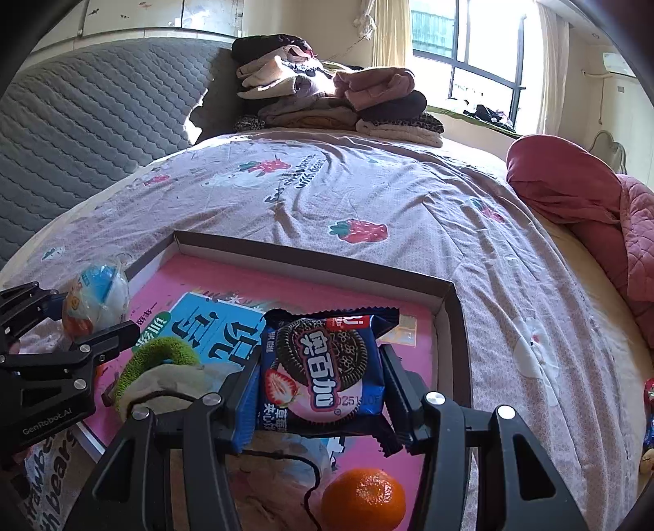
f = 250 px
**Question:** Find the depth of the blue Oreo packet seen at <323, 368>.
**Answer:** 3.8 in

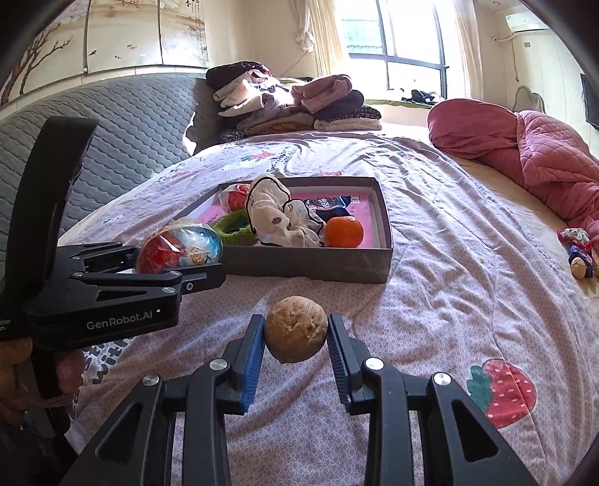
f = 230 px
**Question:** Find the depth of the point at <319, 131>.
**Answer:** 44.5 in

